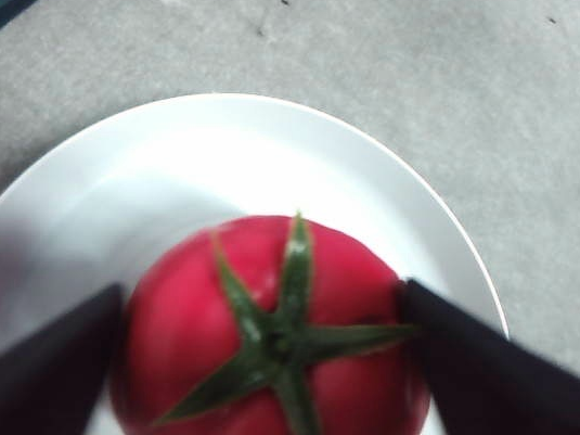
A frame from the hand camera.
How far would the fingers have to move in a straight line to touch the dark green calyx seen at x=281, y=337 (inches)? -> 0.8 in
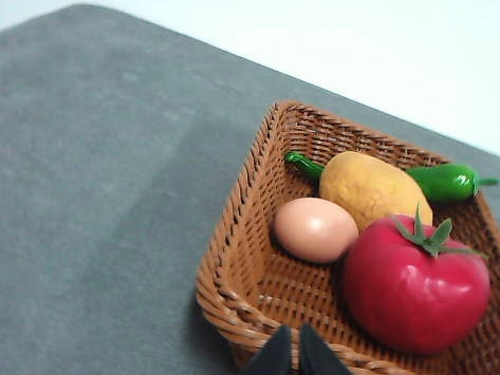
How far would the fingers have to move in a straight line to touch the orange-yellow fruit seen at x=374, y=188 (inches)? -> 9.4 in
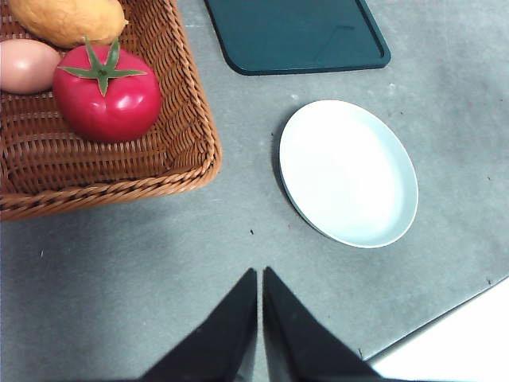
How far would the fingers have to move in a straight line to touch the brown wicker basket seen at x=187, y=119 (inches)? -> 9.4 in
